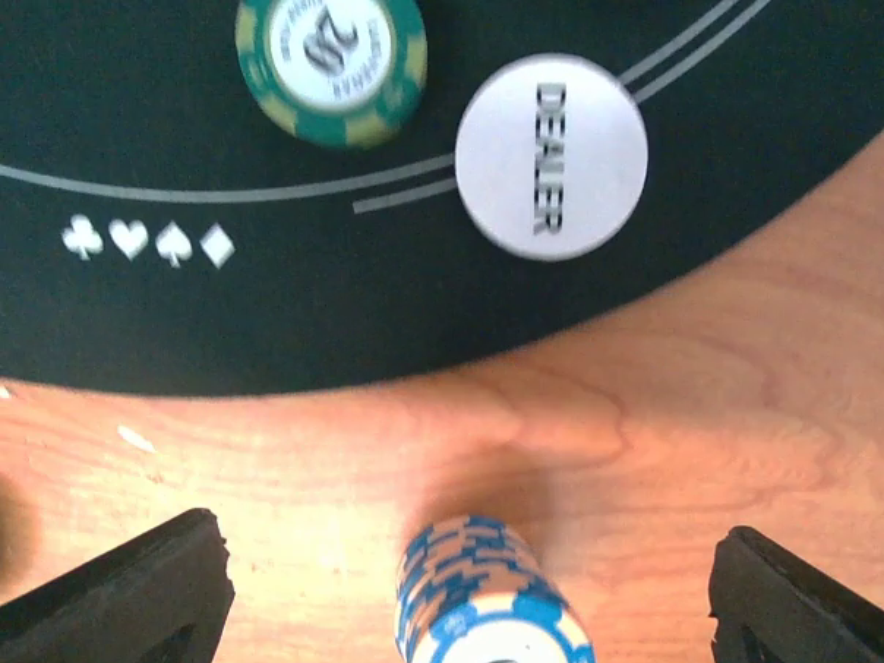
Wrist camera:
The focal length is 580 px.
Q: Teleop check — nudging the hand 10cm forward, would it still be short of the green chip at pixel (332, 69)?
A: no
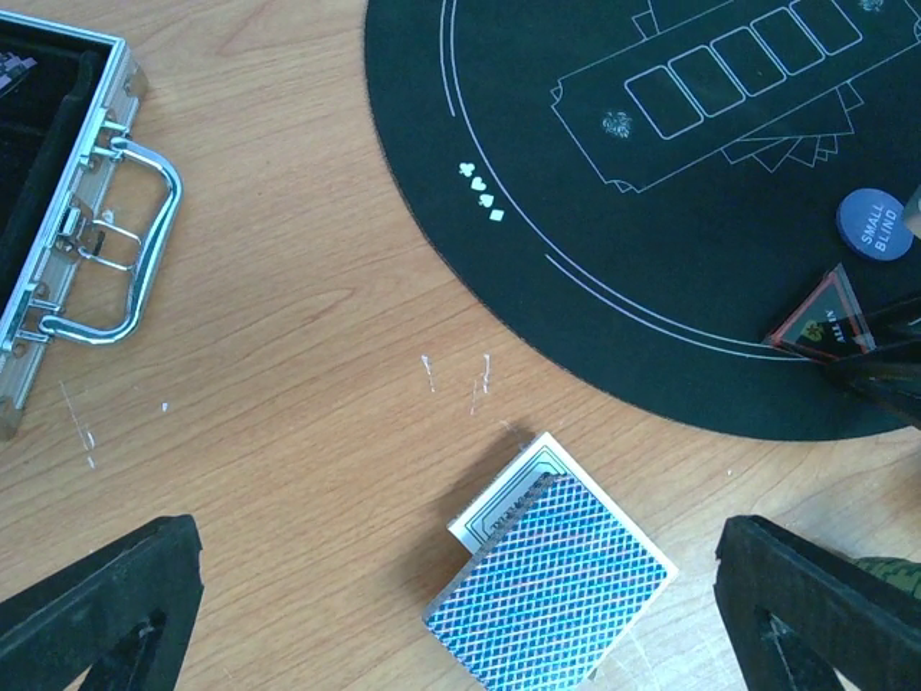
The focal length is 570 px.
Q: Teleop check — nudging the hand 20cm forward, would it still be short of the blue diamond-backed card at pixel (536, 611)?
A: no
